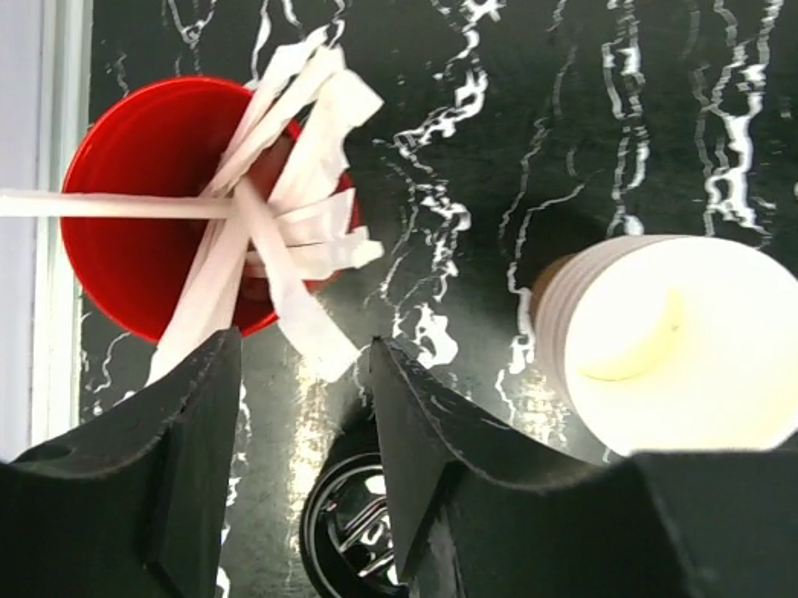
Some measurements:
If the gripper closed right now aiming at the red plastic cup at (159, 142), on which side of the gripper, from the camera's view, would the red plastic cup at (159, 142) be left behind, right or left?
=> left
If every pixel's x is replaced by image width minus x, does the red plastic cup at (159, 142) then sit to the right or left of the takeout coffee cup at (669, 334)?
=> right
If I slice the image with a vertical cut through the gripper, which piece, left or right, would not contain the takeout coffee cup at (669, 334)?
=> left
